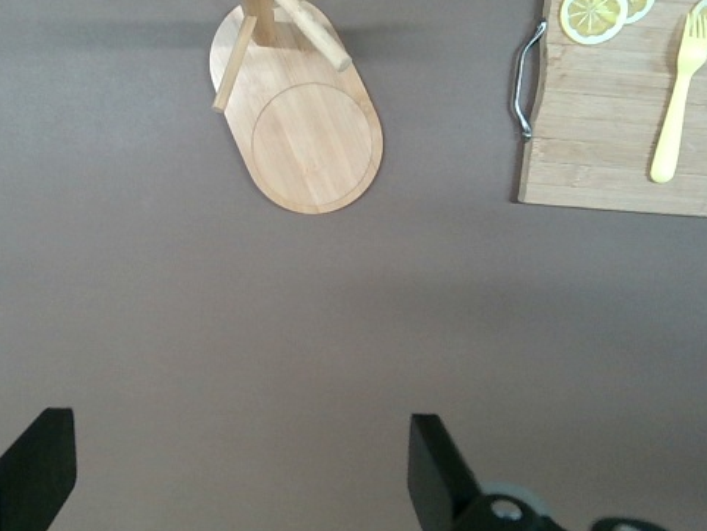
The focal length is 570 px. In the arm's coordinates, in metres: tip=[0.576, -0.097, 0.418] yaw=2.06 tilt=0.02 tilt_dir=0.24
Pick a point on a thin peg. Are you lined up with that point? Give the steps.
Thin peg: pixel (236, 57)
Where the gripper would land: (271, 245)
Offset right in the image ≈ -0.019 m
Offset up in the image ≈ 0.158 m
Image right, in the arm's axes = (cos(yaw), sin(yaw)) = (cos(2.06), sin(2.06)) = (-0.470, 0.883)
Image up, in the arm's axes = (-sin(yaw), cos(yaw)) = (-0.883, -0.470)
Move = offset right × image right + offset up × image up = -0.019 × (-0.470, 0.883) + 0.158 × (-0.883, -0.470) = (-0.131, -0.091) m
New position = tip + move = (0.576, -0.097) + (-0.131, -0.091) = (0.445, -0.188) m
Length of the move = √((-0.131)² + (-0.091)²) = 0.160 m
Lined up (within 0.02 m)? 0.160 ≥ 0.02, so no
